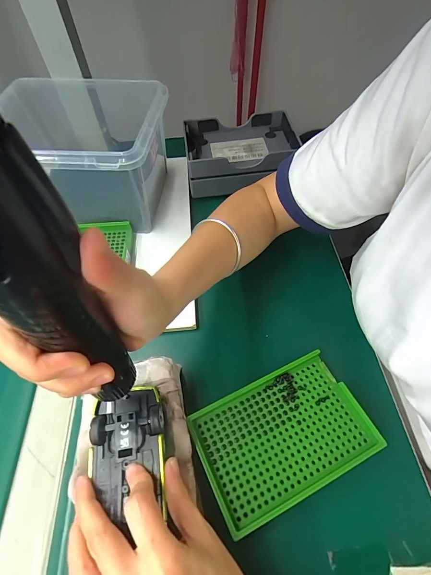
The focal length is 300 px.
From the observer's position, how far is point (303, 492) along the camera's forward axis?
0.744 ft

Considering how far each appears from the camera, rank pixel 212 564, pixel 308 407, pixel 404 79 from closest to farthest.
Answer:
1. pixel 212 564
2. pixel 404 79
3. pixel 308 407

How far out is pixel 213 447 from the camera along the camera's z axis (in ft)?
0.834

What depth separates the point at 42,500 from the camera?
25.0cm

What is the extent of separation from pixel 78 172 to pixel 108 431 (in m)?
0.241

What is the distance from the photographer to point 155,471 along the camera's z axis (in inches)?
8.42

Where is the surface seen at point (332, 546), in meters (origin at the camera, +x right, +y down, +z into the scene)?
(0.088, 0.194, 0.228)

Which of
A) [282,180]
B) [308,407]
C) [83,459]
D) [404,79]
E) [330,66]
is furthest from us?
[330,66]

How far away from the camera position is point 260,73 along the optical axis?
83.6 cm

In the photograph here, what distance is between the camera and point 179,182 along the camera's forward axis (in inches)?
17.80

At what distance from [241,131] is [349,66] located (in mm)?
732

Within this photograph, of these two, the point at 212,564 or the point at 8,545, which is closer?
the point at 212,564

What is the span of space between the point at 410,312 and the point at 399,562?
181 mm

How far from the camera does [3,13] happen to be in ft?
1.866

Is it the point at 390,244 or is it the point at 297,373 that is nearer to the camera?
the point at 390,244

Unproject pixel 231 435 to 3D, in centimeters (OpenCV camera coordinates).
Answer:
(1.3, 12.6, 25.9)

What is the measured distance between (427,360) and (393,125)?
16.0 cm

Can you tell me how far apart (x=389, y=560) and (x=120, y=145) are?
0.632m

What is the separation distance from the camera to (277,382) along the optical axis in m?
0.280

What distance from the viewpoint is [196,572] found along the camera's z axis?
16.4 cm

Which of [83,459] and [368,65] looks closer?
[83,459]

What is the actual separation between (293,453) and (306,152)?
0.262 metres

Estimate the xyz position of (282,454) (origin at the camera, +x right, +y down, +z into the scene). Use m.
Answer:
(0.055, 0.137, 0.249)
